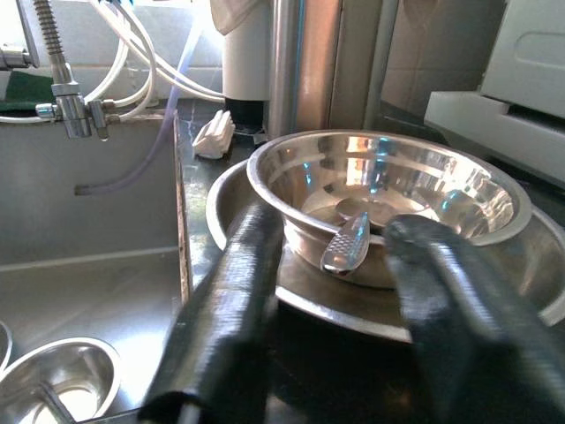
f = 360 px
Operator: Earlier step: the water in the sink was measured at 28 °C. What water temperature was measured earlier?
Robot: 28 °C
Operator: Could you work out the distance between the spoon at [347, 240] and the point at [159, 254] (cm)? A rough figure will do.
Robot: 48 cm
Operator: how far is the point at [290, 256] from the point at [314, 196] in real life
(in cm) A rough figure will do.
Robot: 5 cm
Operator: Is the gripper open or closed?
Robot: Open
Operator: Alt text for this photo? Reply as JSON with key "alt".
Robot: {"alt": "Dark gripper fingers in front of stacked shiny metal bowls on a black counter beside a sink"}
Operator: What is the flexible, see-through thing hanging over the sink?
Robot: A clear plastic hose
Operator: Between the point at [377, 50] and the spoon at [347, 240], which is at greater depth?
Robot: The point at [377, 50]
